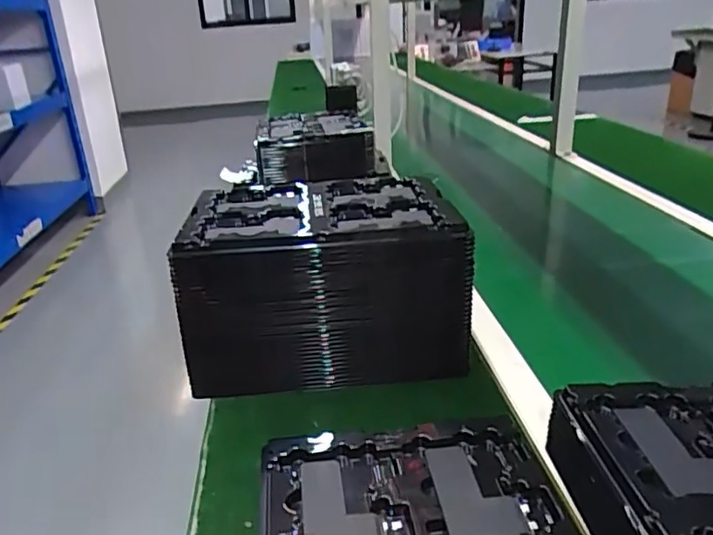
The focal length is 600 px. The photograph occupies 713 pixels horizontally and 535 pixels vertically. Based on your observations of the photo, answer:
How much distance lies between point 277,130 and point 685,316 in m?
0.760

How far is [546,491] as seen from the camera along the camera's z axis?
43.7 centimetres

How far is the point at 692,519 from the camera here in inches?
14.77

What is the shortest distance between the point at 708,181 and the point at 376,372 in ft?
3.564

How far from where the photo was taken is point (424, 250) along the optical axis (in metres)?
0.590

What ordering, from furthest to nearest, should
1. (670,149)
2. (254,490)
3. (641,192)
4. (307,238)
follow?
(670,149)
(641,192)
(307,238)
(254,490)

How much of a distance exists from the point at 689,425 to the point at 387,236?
296 millimetres

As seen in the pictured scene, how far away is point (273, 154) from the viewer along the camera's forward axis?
1065mm

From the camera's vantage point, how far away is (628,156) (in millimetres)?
1490

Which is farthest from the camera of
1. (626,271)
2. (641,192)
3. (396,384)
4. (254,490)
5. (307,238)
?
(641,192)

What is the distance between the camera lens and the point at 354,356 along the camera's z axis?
63.3 centimetres

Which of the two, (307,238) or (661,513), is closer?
(661,513)

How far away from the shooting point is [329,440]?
498 mm

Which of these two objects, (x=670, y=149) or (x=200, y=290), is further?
(x=670, y=149)

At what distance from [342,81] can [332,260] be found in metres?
0.993

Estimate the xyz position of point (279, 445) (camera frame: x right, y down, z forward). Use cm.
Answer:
(-6.4, 14.7, 49.1)

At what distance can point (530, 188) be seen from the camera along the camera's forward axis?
1468mm

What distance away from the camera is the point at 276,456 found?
1.584ft

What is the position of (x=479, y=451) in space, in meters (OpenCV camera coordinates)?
(0.100, 0.150, 0.491)

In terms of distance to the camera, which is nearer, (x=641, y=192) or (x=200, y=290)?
(x=200, y=290)

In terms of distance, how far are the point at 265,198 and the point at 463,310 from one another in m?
0.284

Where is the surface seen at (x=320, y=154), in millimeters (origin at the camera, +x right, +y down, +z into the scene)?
(-67, -205, 1100)

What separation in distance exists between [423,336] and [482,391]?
3.33 inches
